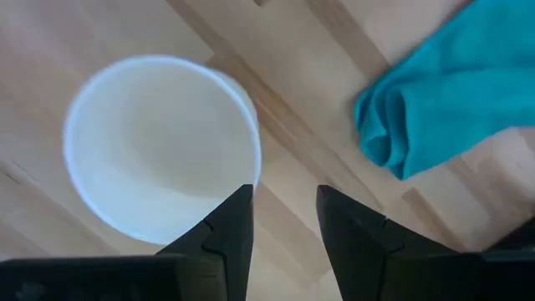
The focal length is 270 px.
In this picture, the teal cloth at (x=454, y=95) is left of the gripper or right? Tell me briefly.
Right, that's it.

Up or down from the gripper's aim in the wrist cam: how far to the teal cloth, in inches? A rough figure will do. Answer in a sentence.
That's 1 inch up, gripper frame.

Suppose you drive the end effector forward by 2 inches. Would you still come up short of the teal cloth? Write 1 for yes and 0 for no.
1

